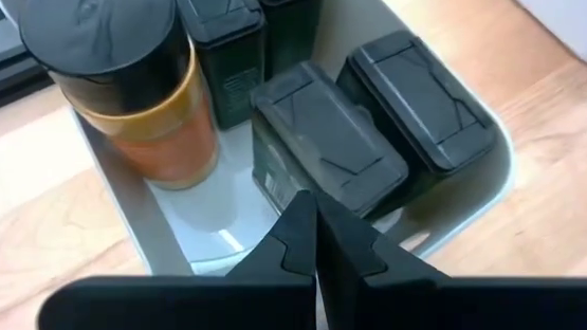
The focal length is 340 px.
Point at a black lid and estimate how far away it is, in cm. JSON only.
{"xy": [345, 153], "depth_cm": 11.5}
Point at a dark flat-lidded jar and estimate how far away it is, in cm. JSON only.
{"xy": [103, 33], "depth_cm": 9.5}
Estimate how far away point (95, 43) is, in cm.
9.3
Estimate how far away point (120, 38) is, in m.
0.10
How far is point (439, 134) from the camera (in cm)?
11.7
